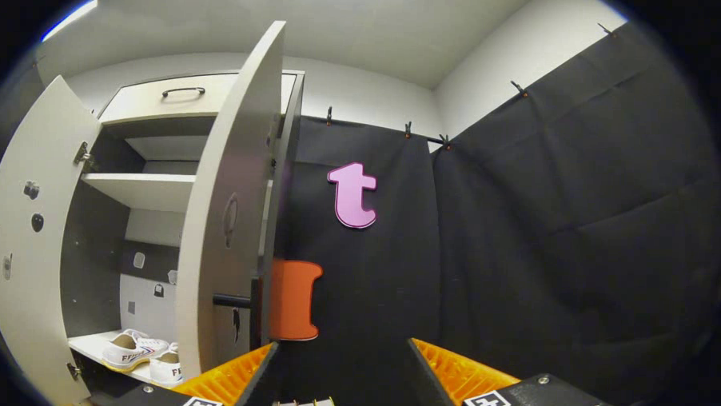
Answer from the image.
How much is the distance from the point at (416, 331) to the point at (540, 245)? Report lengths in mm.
Between the point at (416, 331) and the point at (540, 245), the distance is 503 millimeters.
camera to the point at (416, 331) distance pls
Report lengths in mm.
The point at (416, 331) is at a depth of 747 millimeters.
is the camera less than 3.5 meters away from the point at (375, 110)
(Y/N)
Y
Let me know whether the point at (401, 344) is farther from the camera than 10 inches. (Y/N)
Y
